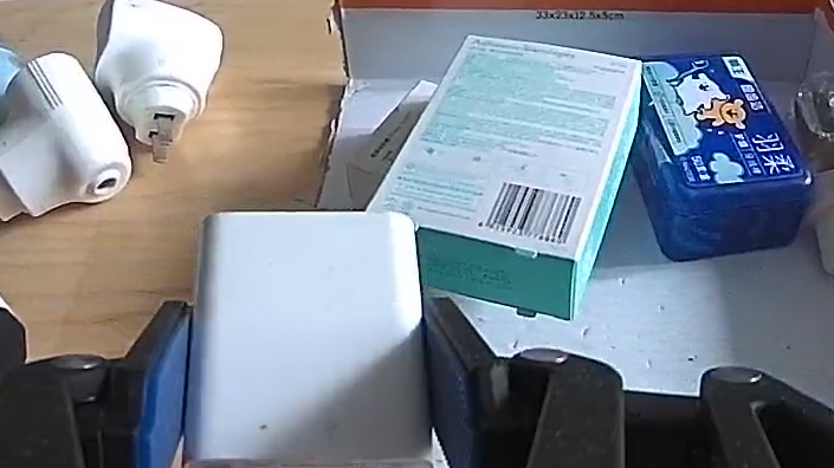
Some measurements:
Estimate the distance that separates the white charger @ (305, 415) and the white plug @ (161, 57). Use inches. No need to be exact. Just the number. 11
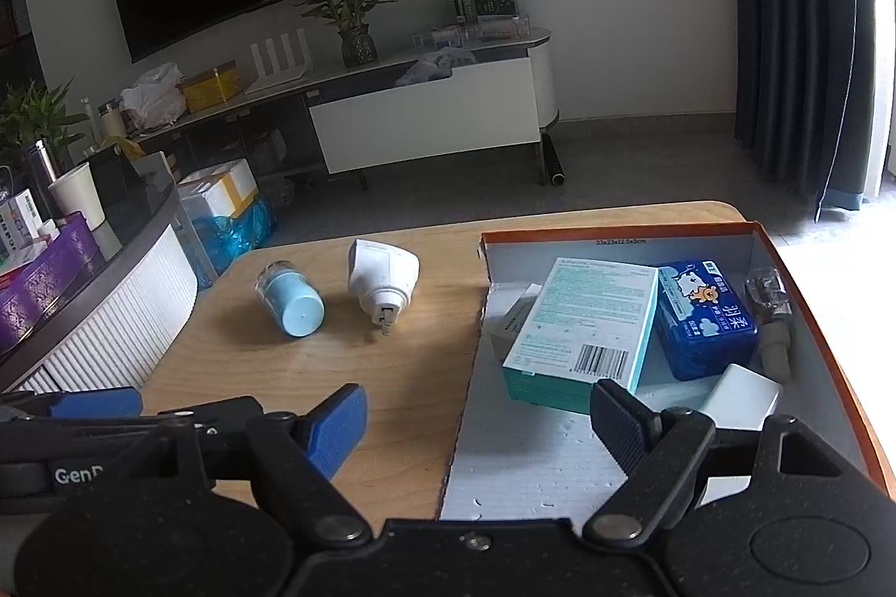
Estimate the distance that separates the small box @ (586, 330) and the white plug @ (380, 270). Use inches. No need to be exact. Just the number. 7
